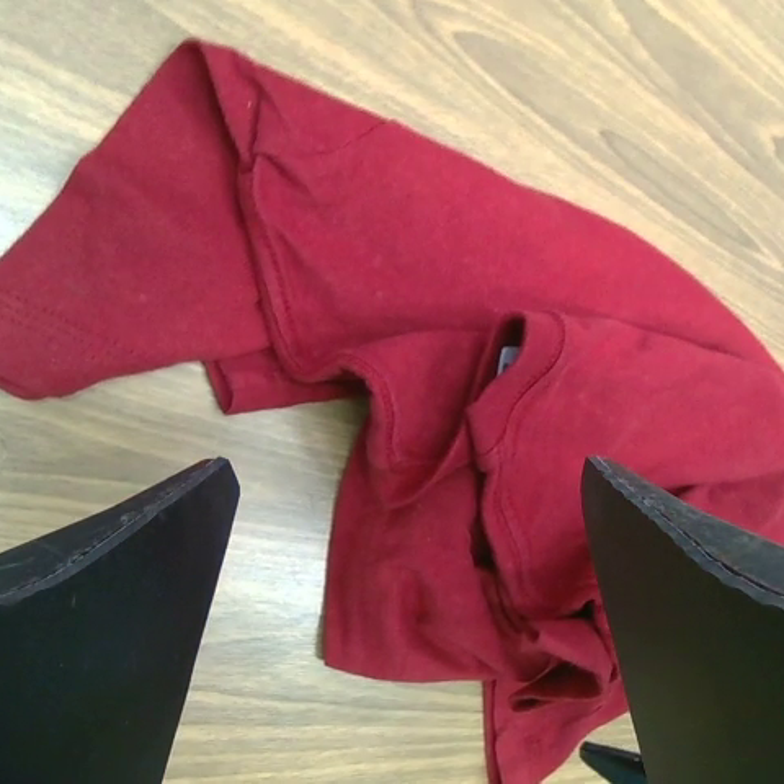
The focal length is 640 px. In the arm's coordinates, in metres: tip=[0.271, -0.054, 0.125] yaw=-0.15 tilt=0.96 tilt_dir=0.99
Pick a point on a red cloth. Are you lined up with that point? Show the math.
Red cloth: pixel (255, 227)
Where the gripper would land if lowered straight down: (261, 430)
Offset right in the picture ~ -0.004 m
Offset up in the picture ~ 0.076 m
Picture right, in the arm's axes = (cos(yaw), sin(yaw)) = (cos(-0.15), sin(-0.15)) = (0.989, -0.149)
Picture up, in the arm's axes = (-sin(yaw), cos(yaw)) = (0.149, 0.989)
Move = offset right * picture right + offset up * picture up = -0.004 * (0.989, -0.149) + 0.076 * (0.149, 0.989) = (0.007, 0.076) m
New position = tip + move = (0.271, -0.054) + (0.007, 0.076) = (0.278, 0.022) m
Length of the move = sqrt(0.007**2 + 0.076**2) = 0.076 m
Lined up (within 0.02 m)? 0.076 >= 0.02, so no
